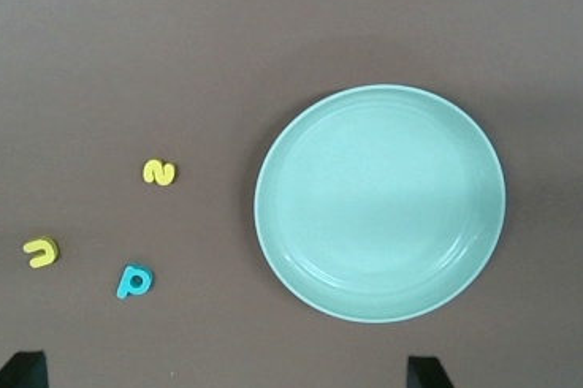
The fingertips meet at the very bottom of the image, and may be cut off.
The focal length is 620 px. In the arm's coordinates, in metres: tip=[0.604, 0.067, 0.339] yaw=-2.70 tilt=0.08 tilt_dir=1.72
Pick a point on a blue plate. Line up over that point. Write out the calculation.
Blue plate: pixel (381, 190)
Spot straight below the gripper: (265, 138)
Error right in the picture ≈ 0.094 m
Error up in the picture ≈ -0.044 m
Picture right, in the arm's axes = (cos(yaw), sin(yaw)) = (cos(-2.70), sin(-2.70)) = (-0.904, -0.427)
Picture up, in the arm's axes = (-sin(yaw), cos(yaw)) = (0.427, -0.904)
Move = error right × picture right + error up × picture up = 0.094 × (-0.904, -0.427) + (-0.044) × (0.427, -0.904) = (-0.104, 0.000) m
Goal = tip + move = (0.604, 0.067) + (-0.104, 0.000) = (0.500, 0.067) m
Length of the move = √((-0.104)² + 0.000²) = 0.104 m
Lined up before the move (within 0.02 m)? 0.104 ≥ 0.02, so no
